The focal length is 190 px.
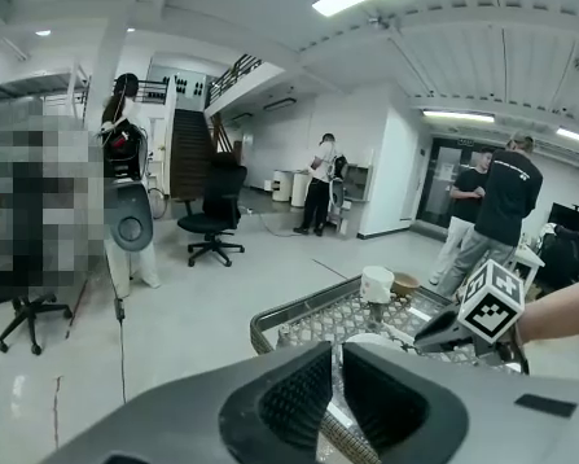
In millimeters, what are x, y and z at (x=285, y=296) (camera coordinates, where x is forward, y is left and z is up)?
(1687, 46, -564)

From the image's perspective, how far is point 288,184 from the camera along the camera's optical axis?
15.070 ft

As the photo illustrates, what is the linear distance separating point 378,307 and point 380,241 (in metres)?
3.20

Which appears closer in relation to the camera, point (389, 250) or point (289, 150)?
point (389, 250)

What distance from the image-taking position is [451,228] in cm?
179.0

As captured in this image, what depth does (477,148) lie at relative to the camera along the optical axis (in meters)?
3.15

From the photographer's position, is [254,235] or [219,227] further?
[254,235]

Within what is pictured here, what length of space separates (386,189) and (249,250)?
2.73 metres

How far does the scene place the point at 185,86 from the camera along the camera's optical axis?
7.79 meters

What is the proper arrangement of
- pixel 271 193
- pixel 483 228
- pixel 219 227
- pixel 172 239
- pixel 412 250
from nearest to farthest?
pixel 483 228 → pixel 219 227 → pixel 172 239 → pixel 412 250 → pixel 271 193

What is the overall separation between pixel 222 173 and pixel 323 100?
3117 mm

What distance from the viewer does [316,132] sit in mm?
4123

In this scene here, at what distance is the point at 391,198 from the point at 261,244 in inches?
109.14

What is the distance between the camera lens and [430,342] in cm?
23.0

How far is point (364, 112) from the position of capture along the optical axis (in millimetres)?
3112

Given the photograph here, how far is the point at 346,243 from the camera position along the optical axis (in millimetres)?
3171

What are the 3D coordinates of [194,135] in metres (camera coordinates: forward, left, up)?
(6.214, 3.254, 3.211)

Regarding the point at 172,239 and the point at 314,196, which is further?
the point at 314,196

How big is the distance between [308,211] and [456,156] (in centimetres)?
408.4

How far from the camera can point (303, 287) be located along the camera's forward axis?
6.040 ft

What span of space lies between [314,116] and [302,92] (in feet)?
2.25

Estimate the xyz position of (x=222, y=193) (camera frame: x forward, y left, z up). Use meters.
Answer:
(2.237, 0.769, 0.433)

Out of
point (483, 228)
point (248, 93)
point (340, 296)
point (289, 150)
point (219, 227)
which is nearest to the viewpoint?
point (340, 296)
